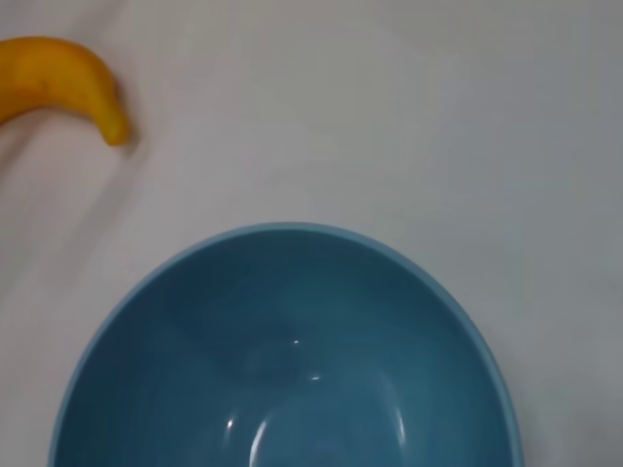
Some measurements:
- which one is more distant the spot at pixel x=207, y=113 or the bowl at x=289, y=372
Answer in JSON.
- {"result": "spot at pixel x=207, y=113"}
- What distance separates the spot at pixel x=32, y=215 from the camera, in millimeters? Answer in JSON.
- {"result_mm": 324}
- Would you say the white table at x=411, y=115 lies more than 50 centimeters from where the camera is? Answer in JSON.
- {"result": false}
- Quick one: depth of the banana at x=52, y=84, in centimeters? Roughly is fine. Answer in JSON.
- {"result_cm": 32}
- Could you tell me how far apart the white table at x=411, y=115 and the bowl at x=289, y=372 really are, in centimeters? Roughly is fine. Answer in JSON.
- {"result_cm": 13}
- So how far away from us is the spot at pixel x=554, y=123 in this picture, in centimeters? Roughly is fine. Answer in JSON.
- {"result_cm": 26}
